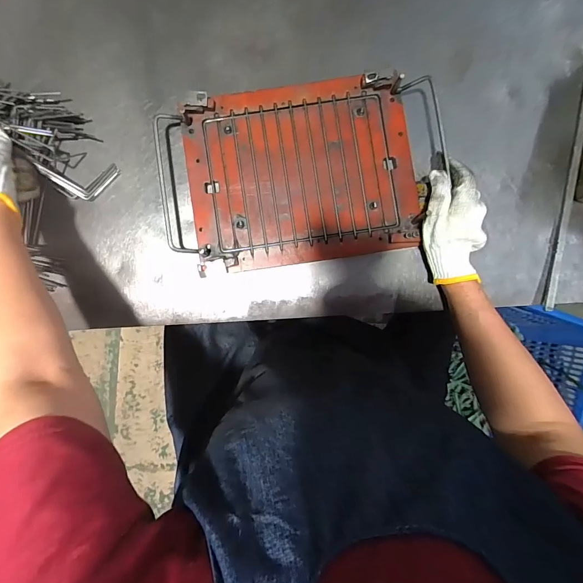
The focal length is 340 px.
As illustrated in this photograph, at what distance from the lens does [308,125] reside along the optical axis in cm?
46.0

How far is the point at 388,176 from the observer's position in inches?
18.46

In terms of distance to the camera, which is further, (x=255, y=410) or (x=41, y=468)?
(x=255, y=410)

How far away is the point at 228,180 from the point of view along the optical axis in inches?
17.95

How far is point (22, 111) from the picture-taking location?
425 mm

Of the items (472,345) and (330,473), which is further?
(472,345)

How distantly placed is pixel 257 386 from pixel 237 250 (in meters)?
0.19

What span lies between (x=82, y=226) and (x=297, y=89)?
13.79 inches

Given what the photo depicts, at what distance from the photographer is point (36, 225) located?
45.0 cm

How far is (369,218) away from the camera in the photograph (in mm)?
464

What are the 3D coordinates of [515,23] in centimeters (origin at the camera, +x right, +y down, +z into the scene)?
(30.9, -37.3, 47.9)

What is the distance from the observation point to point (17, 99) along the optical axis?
0.42 m

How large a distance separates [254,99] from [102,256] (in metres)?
0.30

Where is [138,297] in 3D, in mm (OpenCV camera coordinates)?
(-212, 7, 464)

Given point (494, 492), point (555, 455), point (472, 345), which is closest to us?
point (494, 492)

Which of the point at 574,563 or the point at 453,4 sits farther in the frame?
the point at 453,4

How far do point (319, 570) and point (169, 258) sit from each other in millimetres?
385

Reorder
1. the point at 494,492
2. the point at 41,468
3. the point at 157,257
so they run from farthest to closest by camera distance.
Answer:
the point at 157,257 > the point at 494,492 > the point at 41,468

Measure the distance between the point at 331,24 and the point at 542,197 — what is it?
1.220ft

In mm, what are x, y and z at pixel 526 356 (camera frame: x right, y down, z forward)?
(255, 70, 393)

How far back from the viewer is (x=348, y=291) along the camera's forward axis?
485 millimetres

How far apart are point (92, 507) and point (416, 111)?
1.839 feet

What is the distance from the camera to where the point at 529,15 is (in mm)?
481
